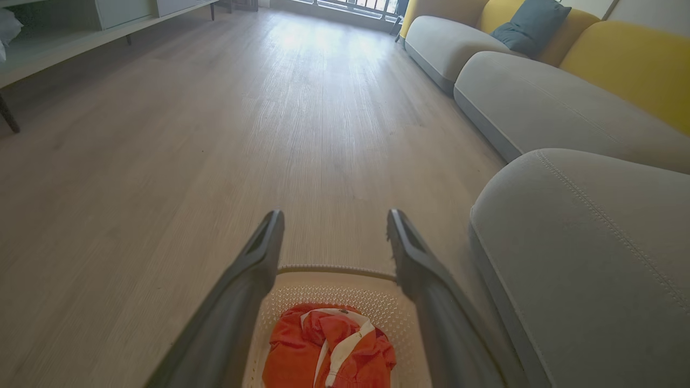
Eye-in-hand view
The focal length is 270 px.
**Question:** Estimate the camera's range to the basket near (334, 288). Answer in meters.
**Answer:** 0.475 meters

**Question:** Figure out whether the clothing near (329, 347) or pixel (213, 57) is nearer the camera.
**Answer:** the clothing near (329, 347)

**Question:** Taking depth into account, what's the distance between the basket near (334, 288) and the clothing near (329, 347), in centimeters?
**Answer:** 9.3 centimeters

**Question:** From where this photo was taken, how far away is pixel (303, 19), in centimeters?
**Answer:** 266.5 centimeters

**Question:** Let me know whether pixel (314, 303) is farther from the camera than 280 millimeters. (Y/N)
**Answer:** Y

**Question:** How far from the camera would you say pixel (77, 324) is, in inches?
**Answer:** 17.3 inches

